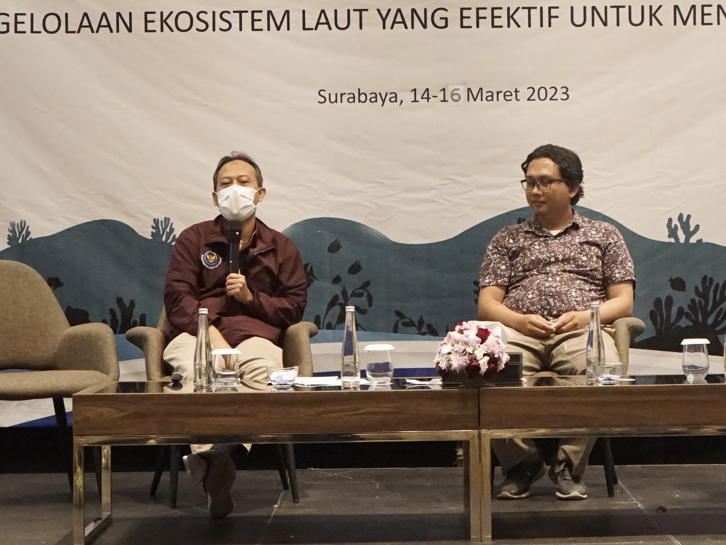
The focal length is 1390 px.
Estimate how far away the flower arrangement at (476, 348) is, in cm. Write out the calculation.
Endpoints: (435, 355), (509, 355)
True size ≈ 19.7 cm
Size in pixels = 509 − 435 = 74 px
Depth = focal length × true size / size in pixels = 1390 × 19.7 / 74 = 370.0 cm
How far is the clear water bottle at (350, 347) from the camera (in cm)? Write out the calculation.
Endpoints: (352, 306), (349, 389)
True size ≈ 23.0 cm
Size in pixels = √((352 − 349)² + (389 − 306)²) = 83 px
Depth = focal length × true size / size in pixels = 1390 × 23.0 / 83 = 385.2 cm
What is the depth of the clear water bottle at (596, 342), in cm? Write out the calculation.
Endpoints: (596, 301), (595, 384)
True size ≈ 22.9 cm
Size in pixels = √((596 − 595)² + (384 − 301)²) = 83 px
Depth = focal length × true size / size in pixels = 1390 × 22.9 / 83 = 383.5 cm
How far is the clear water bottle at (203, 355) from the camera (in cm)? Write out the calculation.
Endpoints: (204, 308), (202, 392)
True size ≈ 22.7 cm
Size in pixels = √((204 − 202)² + (392 − 308)²) = 84 px
Depth = focal length × true size / size in pixels = 1390 × 22.7 / 84 = 375.6 cm
